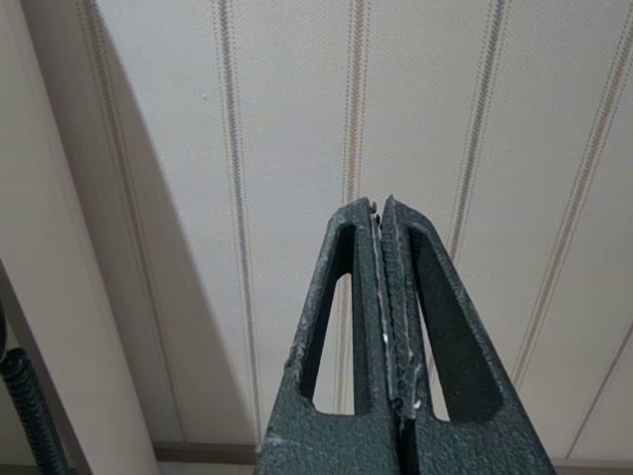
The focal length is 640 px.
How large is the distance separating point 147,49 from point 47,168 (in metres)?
0.147

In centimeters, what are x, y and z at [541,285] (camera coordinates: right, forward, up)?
(27.4, 77.4, -5.9)

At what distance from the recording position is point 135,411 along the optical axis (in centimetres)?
88.3

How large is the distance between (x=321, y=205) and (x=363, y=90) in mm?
147

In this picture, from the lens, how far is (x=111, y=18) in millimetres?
589

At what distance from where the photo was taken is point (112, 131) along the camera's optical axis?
2.186ft

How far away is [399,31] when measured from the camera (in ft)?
1.930

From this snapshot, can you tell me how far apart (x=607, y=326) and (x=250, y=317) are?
461 mm

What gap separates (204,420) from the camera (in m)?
0.987

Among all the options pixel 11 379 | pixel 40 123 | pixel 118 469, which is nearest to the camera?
pixel 11 379

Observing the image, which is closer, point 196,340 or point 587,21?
point 587,21

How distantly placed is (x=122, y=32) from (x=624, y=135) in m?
0.507

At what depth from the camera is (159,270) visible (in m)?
0.791

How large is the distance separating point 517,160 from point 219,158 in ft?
1.036

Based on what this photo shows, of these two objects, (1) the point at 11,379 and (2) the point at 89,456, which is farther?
(2) the point at 89,456

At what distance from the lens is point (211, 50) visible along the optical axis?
60.7cm

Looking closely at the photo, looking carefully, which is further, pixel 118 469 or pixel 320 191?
pixel 118 469

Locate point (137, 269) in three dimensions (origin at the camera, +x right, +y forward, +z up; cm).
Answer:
(-22.2, 78.9, -4.0)

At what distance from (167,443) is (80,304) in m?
0.432

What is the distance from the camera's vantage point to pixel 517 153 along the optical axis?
66.4cm

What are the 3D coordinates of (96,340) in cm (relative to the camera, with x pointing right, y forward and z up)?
(-25.3, 73.3, -11.8)

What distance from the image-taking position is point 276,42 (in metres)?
0.599

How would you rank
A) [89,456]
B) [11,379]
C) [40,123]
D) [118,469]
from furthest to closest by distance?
[118,469] → [89,456] → [40,123] → [11,379]
